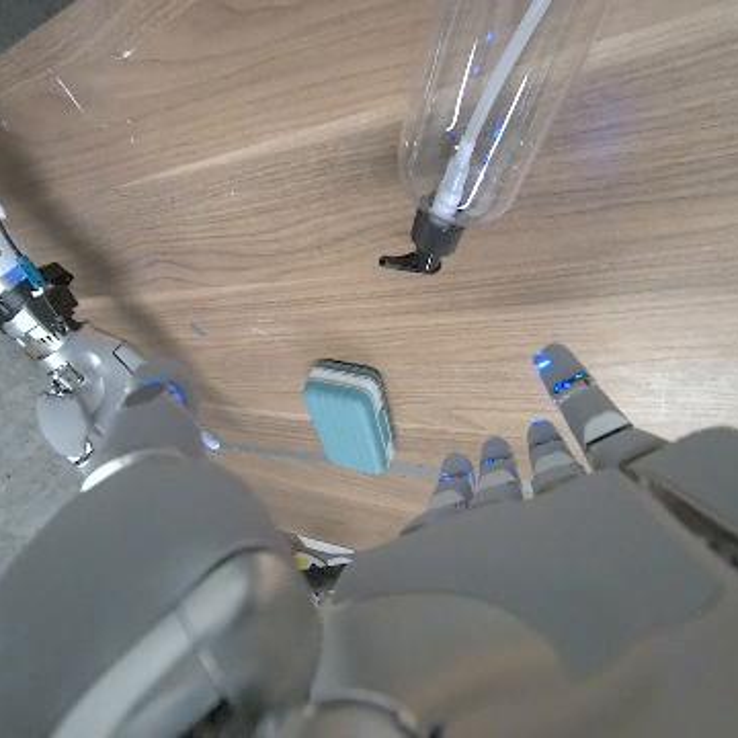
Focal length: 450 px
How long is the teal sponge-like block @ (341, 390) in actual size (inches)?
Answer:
4.7
